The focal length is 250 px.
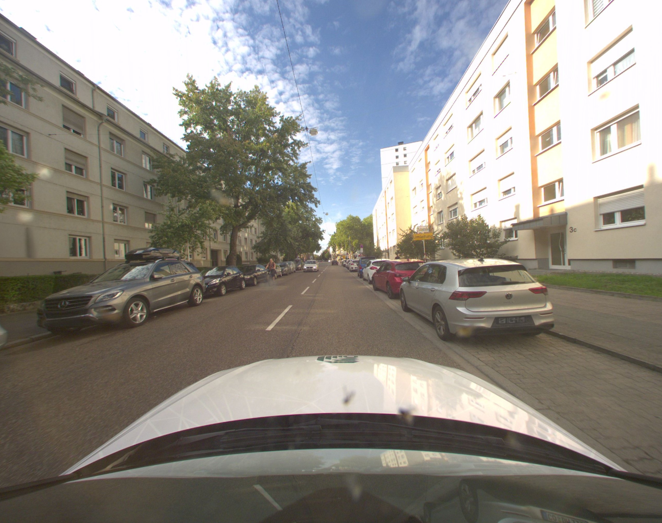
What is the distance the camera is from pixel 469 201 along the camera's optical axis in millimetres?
20700

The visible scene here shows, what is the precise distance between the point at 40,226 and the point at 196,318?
17568 millimetres

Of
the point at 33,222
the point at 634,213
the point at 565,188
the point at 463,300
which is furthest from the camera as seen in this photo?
the point at 33,222

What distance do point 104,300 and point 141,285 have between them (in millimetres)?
887

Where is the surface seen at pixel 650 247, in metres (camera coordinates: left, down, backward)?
(-10.83, -0.47, -8.36)

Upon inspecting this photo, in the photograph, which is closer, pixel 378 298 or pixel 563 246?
pixel 378 298

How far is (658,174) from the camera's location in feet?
26.4

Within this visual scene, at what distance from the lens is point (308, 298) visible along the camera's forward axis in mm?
10157

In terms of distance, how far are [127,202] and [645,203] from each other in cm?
3276

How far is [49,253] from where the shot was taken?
54.4ft

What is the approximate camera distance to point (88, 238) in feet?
63.6

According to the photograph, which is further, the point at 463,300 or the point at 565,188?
the point at 565,188

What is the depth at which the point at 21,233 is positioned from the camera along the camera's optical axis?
15.3 metres

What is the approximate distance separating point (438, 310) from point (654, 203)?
9.81 meters

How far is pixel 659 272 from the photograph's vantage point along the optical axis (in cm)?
826

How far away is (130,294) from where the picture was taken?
20.8 feet

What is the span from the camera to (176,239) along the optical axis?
17.1 m

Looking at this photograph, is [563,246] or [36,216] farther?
[36,216]

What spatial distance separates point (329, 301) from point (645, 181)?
1158 centimetres

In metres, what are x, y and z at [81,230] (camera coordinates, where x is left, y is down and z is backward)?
(18.36, -2.23, -18.74)

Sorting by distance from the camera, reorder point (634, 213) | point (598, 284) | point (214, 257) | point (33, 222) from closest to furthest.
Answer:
point (598, 284) → point (634, 213) → point (33, 222) → point (214, 257)

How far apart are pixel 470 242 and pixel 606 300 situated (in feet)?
34.9

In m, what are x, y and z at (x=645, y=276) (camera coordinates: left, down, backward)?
(-9.72, 0.47, -7.63)
